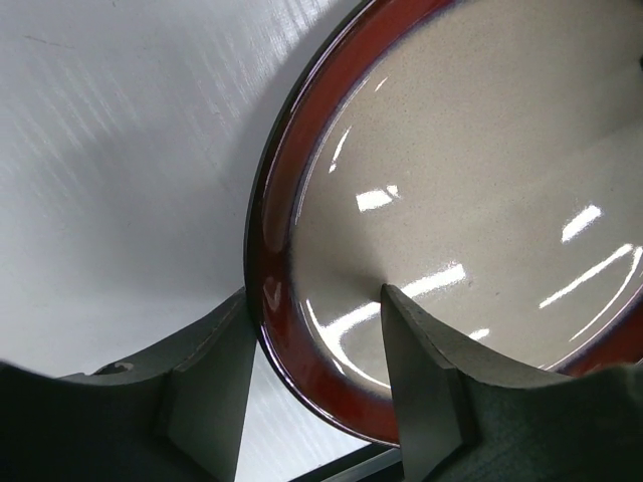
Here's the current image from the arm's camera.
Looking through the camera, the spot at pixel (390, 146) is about 13 cm away.
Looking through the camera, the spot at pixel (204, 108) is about 12 cm away.
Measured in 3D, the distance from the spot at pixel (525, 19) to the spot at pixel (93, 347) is 19 cm.
